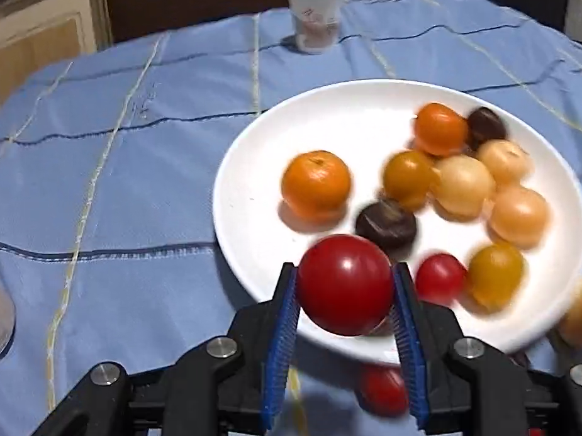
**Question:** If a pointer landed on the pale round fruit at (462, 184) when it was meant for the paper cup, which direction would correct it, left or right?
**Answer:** left

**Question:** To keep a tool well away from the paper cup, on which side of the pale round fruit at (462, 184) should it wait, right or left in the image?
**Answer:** right

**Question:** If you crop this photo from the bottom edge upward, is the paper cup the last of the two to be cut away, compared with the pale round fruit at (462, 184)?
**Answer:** yes

